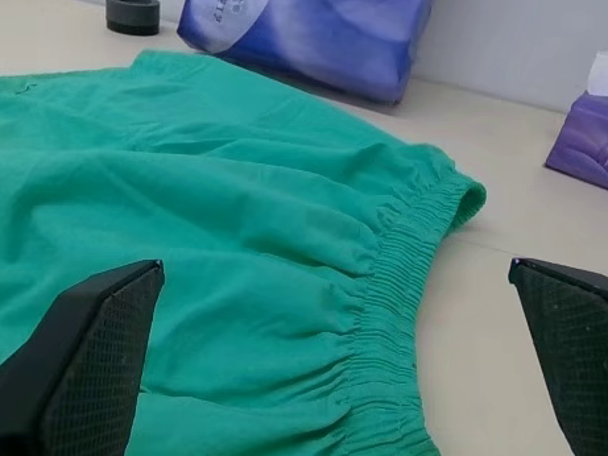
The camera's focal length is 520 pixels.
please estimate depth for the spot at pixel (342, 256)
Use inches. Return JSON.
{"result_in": 9.3}

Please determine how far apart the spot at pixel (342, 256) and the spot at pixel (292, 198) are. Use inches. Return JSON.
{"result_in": 1.6}

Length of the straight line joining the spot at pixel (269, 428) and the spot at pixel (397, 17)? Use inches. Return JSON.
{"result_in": 16.4}

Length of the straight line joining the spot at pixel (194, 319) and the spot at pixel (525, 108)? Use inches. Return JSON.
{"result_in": 20.5}

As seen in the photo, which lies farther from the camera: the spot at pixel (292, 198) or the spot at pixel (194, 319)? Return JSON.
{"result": "spot at pixel (292, 198)"}

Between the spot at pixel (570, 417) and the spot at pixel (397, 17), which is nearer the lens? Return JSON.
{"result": "spot at pixel (570, 417)"}

